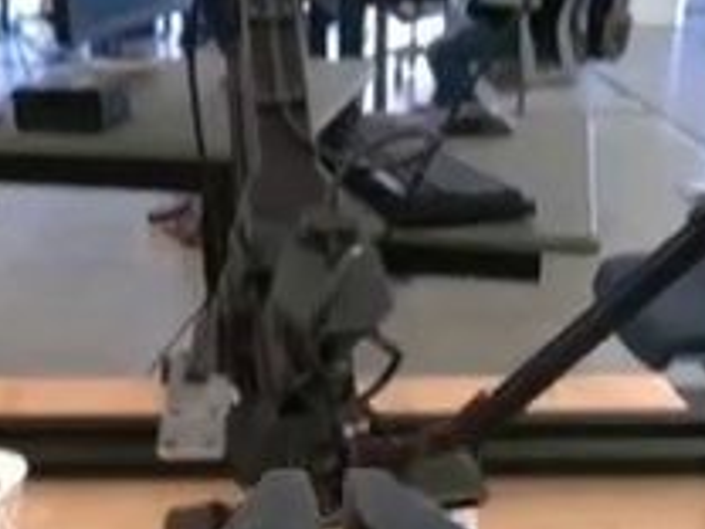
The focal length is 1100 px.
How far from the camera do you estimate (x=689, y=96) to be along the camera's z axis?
4933 millimetres

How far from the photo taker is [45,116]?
1.26m

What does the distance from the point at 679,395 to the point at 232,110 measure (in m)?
0.48

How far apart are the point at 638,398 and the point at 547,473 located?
0.532ft

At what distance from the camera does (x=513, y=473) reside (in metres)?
0.83

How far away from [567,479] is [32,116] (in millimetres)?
766

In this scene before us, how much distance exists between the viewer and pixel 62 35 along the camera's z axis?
113.0cm

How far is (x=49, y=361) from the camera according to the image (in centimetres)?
285.9

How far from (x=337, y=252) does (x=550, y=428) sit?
34.5cm

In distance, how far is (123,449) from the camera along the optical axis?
819mm

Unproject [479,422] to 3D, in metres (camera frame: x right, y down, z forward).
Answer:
(0.090, 0.116, 0.818)

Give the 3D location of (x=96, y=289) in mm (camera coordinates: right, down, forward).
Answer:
(-803, 80, 3367)

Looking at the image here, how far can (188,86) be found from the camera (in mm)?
1382

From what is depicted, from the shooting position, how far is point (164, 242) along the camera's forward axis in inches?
150.62

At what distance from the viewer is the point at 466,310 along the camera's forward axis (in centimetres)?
309.5

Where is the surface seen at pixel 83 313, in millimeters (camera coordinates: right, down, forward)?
(-800, 145, 3180)
